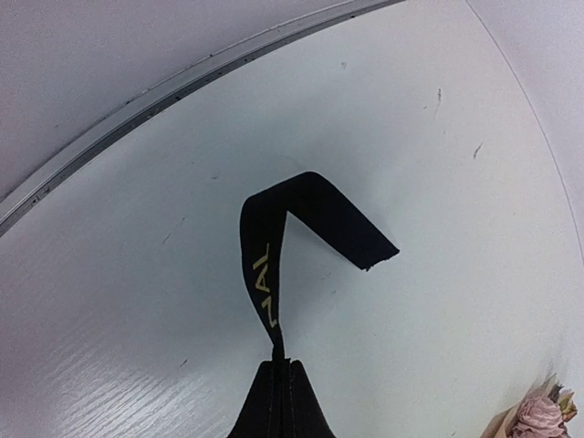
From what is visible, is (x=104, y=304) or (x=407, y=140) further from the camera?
(x=407, y=140)

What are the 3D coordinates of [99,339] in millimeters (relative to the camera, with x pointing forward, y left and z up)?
(129, 94, -64)

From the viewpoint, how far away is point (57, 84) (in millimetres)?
129

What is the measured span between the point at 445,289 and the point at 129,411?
0.739 ft

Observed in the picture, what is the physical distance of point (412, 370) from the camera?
0.19 meters

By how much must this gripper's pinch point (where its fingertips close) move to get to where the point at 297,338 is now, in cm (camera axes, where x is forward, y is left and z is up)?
(7.2, -0.7, -1.8)

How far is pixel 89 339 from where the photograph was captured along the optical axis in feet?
0.42

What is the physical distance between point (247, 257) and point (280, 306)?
0.03 m

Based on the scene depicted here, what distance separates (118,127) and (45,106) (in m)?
0.05

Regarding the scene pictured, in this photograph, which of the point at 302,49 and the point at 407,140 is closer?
the point at 302,49

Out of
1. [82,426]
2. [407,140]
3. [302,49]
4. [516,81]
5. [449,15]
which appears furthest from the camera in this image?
[516,81]

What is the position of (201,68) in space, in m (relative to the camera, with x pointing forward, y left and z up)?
(0.162, 0.048, 0.083)

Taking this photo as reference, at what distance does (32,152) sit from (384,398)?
0.26m

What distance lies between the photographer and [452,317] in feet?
0.69

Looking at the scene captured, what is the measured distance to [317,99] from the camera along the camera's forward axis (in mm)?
187

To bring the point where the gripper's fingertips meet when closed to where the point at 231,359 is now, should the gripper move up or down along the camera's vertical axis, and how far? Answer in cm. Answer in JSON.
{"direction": "down", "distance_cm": 2.6}

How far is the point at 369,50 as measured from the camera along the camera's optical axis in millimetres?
209

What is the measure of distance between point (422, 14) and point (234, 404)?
359 millimetres

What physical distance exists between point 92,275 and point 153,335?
0.04 meters

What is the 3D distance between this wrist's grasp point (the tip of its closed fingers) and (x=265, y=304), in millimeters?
68

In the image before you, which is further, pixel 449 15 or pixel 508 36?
pixel 508 36

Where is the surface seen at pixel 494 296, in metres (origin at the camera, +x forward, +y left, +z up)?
(0.232, -0.191, -0.075)

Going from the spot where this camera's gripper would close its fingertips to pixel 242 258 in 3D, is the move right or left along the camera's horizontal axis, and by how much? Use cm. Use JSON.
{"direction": "left", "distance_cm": 2.2}

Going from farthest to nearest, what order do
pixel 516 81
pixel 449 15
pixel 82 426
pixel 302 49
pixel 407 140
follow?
pixel 516 81
pixel 449 15
pixel 407 140
pixel 302 49
pixel 82 426

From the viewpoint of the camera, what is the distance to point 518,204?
0.26 m

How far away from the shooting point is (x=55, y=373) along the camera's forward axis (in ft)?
0.39

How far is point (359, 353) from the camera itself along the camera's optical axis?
0.583 ft
